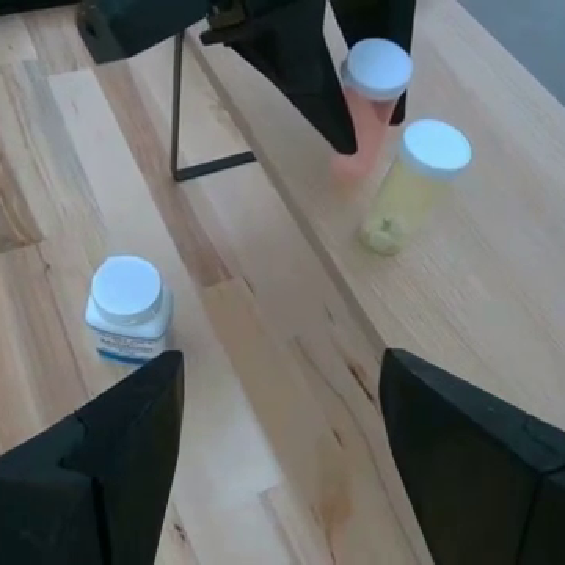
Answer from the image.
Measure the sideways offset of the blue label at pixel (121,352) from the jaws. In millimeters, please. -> 91 millimeters left
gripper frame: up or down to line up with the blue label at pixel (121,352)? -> down
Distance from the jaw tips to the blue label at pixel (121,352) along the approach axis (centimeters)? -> ~20.2 centimeters
